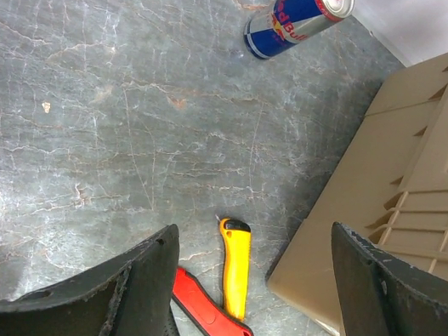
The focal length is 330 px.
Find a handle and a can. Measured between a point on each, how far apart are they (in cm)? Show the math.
Handle: pixel (229, 334), depth ~ 36.9 cm
Can: pixel (306, 10), depth ~ 32.1 cm
Difference across the image ~ 34.4 cm
Depth difference = 36.9 - 32.1 = 4.8 cm
Total distance = sqrt(difference across the image**2 + depth difference**2) = sqrt(34.4**2 + 4.8**2) = 34.7 cm
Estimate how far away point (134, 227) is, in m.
0.34
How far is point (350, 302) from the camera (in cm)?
11.9
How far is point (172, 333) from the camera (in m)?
0.35
